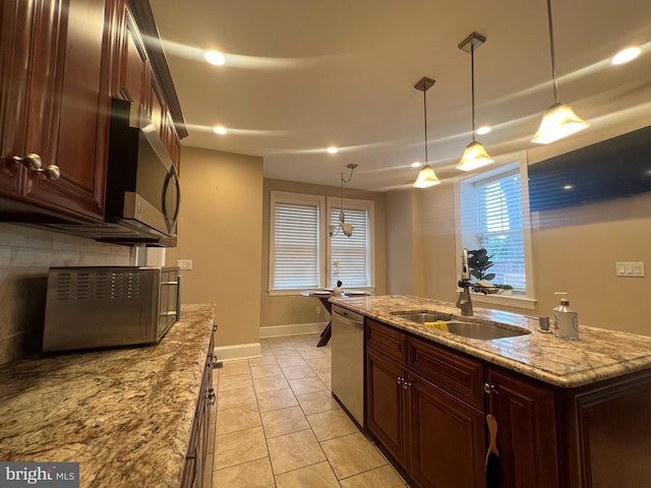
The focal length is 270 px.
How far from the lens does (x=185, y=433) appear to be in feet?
1.98

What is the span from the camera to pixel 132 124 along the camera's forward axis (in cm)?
95

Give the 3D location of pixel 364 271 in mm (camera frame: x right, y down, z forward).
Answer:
(786, 562, 5324)

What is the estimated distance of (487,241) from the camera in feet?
12.7

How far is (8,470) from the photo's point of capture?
1.57ft

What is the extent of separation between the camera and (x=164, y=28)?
162 cm

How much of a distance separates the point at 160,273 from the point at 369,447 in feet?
5.83

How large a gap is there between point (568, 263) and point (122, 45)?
3.90 m

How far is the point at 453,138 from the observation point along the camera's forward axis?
308cm

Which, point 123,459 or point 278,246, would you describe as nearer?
point 123,459

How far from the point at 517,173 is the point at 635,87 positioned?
4.37 ft

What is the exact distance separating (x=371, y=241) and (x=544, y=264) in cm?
285

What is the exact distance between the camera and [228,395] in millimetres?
2510

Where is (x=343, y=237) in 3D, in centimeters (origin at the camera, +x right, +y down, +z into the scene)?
(34, -13, 513)

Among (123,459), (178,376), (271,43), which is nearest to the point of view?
(123,459)

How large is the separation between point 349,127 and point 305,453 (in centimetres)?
290

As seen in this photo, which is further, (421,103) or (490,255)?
(490,255)

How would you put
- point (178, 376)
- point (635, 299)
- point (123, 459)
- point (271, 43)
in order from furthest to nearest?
point (635, 299) > point (271, 43) > point (178, 376) > point (123, 459)

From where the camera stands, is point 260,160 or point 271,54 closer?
point 271,54

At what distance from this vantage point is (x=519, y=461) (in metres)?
0.94

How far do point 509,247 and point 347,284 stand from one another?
2698mm

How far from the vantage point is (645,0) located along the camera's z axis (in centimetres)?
143

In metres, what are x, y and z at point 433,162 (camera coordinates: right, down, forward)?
(1.56, -1.18, 3.81)
